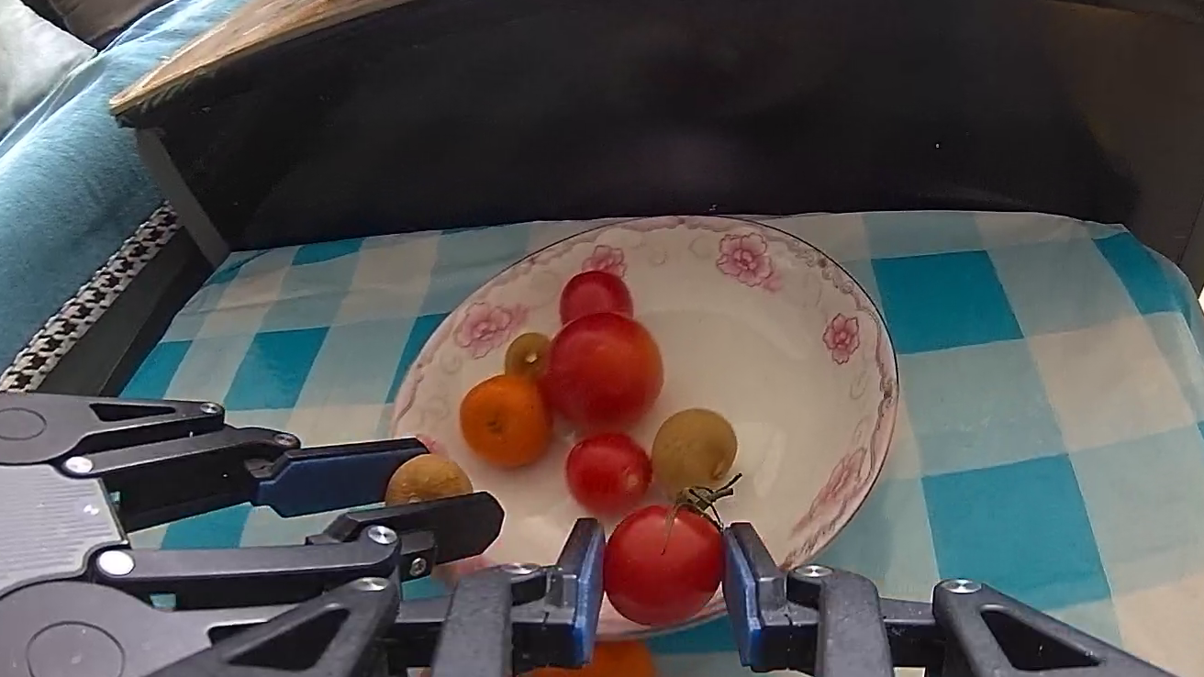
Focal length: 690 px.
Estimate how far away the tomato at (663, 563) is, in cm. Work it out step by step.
Real size ≈ 2.5 cm
Edge pixels: (663, 505), (663, 625)
Size in pixels = 625 − 505 = 120 px
Depth = focal length × real size / size in pixels = 690 × 2.5 / 120 = 14.4 cm
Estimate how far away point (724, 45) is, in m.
0.255
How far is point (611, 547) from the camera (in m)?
0.136
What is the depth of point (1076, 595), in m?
0.175
